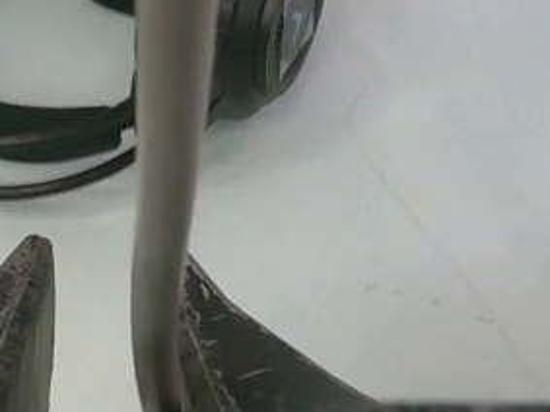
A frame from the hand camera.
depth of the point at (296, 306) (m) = 0.34
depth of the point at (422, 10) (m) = 0.50
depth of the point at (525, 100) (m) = 0.46
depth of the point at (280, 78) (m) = 0.38
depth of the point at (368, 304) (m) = 0.35
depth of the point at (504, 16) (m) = 0.51
